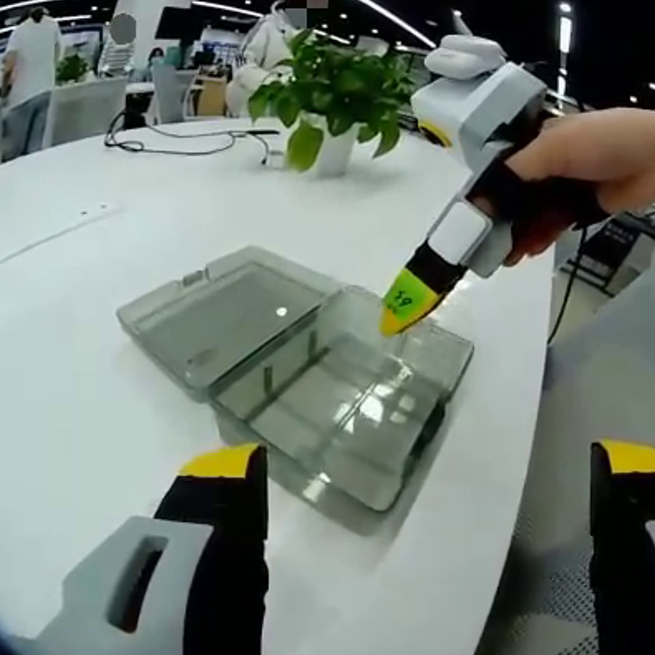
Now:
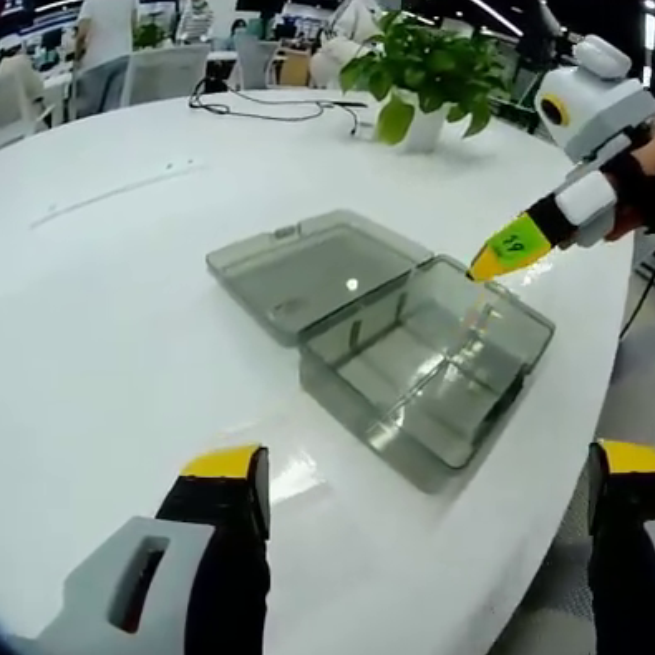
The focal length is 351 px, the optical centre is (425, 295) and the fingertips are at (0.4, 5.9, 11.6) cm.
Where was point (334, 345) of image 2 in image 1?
[245, 396]
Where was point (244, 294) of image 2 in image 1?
[155, 349]
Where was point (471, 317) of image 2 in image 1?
[388, 345]
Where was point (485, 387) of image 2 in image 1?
[409, 416]
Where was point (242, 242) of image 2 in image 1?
[152, 293]
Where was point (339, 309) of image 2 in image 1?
[249, 356]
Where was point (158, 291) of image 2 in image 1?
[75, 351]
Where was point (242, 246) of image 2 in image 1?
[152, 297]
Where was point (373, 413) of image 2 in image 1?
[293, 465]
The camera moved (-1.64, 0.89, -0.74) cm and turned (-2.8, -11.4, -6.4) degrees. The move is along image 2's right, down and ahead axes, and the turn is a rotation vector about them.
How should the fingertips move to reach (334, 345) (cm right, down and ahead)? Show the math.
Match in image 1: (245, 396)
Lens distortion: too large to triangulate
Depth by eye ≈ 22.2 cm
Right of the camera ≈ -6.0 cm
Down from the camera ≈ 3.3 cm
From the fingertips = (right, down, depth) - fingertips = (-6.0, 3.3, 22.2) - (0.4, 5.9, 11.6) = (-6.4, -2.6, 10.6) cm
Between the fingers? no
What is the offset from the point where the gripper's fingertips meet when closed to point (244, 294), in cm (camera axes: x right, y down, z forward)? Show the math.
Match in image 1: (155, 349)
Lens distortion: too large to triangulate
Depth by eye ≈ 21.6 cm
Right of the camera ≈ -12.3 cm
Down from the camera ≈ 0.0 cm
From the fingertips = (right, down, depth) - fingertips = (-12.3, 0.0, 21.6) - (0.4, 5.9, 11.6) = (-12.7, -5.9, 10.0) cm
Between the fingers? no
